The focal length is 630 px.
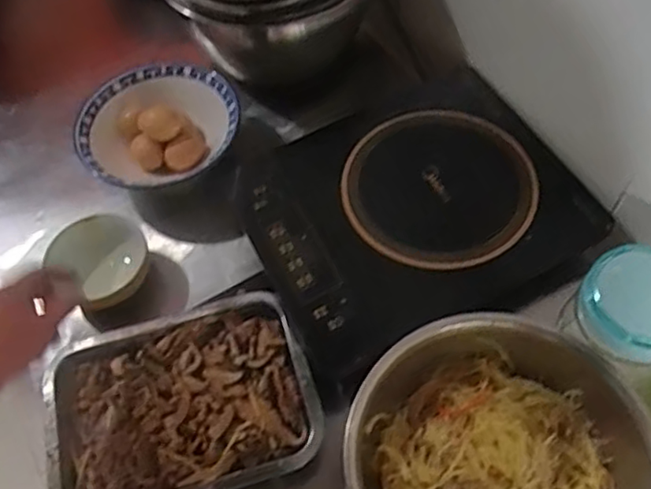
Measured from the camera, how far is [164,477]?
1.880ft

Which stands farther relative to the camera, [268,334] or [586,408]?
[268,334]

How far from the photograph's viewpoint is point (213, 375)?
61.7 cm

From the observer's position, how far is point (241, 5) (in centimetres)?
70.7

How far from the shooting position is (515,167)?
691 millimetres

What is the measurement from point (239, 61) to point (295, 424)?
1.557 feet

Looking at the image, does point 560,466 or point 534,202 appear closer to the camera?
point 560,466

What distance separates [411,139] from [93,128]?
1.251 feet

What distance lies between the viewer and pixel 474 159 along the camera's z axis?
2.307 ft

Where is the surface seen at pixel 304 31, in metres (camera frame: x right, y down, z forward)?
(-0.026, -0.264, 0.777)

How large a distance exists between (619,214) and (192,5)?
1.741 ft

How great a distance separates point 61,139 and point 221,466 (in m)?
0.481

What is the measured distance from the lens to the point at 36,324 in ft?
1.670

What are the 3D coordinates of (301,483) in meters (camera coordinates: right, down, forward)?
(-0.024, 0.238, 0.625)

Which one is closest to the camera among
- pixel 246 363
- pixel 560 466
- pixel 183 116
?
pixel 560 466

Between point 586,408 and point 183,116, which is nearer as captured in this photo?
point 586,408

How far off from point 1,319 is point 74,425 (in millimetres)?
180

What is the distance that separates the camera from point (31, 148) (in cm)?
80.5

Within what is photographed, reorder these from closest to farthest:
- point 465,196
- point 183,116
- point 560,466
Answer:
1. point 560,466
2. point 465,196
3. point 183,116

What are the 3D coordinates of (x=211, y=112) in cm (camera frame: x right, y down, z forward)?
(-14.3, -16.6, 79.0)

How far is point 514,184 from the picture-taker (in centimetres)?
68.4

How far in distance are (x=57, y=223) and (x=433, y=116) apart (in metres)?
0.479

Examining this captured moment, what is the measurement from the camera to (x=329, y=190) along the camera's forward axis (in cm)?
70.7
